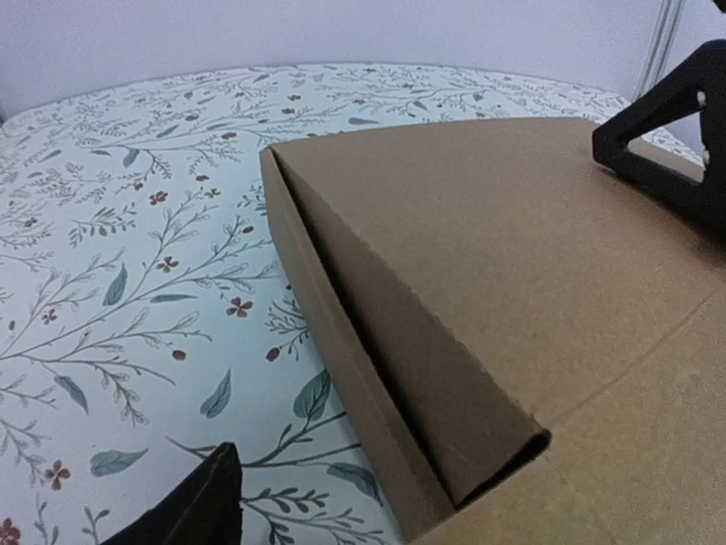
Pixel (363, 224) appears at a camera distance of 11.1 cm.
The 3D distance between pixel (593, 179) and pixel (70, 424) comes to 26.7 cm.
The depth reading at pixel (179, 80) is 46.9 cm.
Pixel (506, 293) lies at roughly 8.3 cm from the camera.
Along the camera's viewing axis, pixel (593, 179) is 13.9 cm out.
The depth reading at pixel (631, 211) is 11.7 cm.
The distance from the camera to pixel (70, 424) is 14.4 cm.
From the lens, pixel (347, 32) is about 48.4 cm away.
